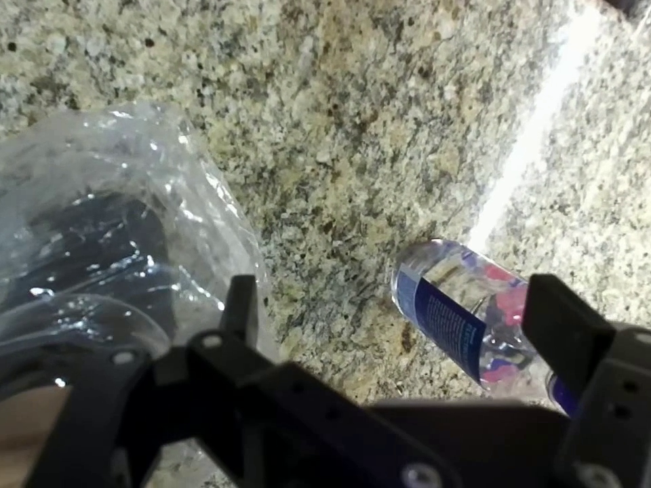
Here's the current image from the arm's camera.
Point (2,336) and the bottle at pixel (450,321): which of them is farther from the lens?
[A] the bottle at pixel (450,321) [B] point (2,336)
A
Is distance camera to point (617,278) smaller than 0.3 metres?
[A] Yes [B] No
B
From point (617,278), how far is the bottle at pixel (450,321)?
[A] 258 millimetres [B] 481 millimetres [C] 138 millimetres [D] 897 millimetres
A
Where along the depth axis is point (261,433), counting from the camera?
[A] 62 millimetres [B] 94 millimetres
B
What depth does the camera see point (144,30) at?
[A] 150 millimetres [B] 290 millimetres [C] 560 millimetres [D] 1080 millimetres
B
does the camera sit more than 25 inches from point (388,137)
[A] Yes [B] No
B
